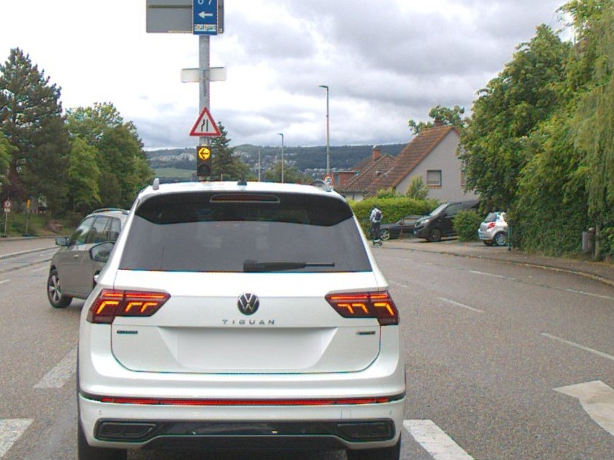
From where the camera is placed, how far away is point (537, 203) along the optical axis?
38715 millimetres

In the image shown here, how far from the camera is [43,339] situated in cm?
1342

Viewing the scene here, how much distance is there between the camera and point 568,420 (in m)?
8.44

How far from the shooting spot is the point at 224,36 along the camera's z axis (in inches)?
1132

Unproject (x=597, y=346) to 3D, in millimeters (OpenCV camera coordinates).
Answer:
(3315, 1271, 13119)

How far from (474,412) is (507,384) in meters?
1.48

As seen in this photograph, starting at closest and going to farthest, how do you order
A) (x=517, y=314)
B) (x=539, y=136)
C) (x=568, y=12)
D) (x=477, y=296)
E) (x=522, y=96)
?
1. (x=517, y=314)
2. (x=477, y=296)
3. (x=568, y=12)
4. (x=539, y=136)
5. (x=522, y=96)

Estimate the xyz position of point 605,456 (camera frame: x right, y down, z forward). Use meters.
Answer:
(1.86, 1.35, 7.18)

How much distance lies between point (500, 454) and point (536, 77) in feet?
116

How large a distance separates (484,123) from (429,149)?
30399 mm

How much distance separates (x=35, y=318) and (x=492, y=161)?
27.9 metres

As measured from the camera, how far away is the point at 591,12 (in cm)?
3392

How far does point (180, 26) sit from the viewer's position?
2869 cm

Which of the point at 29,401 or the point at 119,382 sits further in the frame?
the point at 29,401

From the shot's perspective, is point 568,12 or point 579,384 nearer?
point 579,384

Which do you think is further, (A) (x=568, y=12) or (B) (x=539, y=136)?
(B) (x=539, y=136)

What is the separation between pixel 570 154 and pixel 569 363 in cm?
2339

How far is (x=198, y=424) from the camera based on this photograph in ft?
17.7

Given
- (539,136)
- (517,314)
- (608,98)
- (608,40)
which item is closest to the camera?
(517,314)

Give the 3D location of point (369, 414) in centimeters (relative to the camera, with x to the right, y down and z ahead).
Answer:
(30, 85, 550)

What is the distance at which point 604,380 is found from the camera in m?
10.3

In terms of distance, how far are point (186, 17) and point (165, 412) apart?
24329 mm

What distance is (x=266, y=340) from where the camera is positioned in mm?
5500
